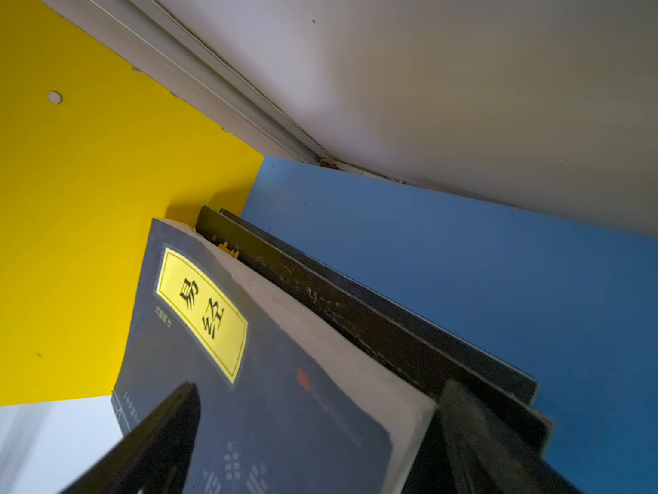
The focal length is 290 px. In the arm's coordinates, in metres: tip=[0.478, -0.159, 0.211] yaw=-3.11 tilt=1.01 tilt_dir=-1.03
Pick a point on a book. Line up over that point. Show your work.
Book: at (314, 424)
Spot straight below the gripper: (317, 400)
Offset right in the image ≈ -0.002 m
Offset up in the image ≈ -0.006 m
Image right, in the arm's axes = (cos(yaw), sin(yaw)) = (cos(-3.11), sin(-3.11)) = (-1.000, -0.032)
Image up, in the arm's axes = (-sin(yaw), cos(yaw)) = (0.032, -1.000)
Move = offset right · image right + offset up · image up = -0.002 · (-1.000, -0.032) + (-0.006) · (0.032, -1.000) = (0.002, 0.006) m
New position = tip + move = (0.478, -0.159) + (0.002, 0.006) = (0.480, -0.153) m
Distance to move = √(0.002² + 0.006²) = 0.006 m
Lined up already (within 0.02 m)? 0.006 < 0.02, so yes
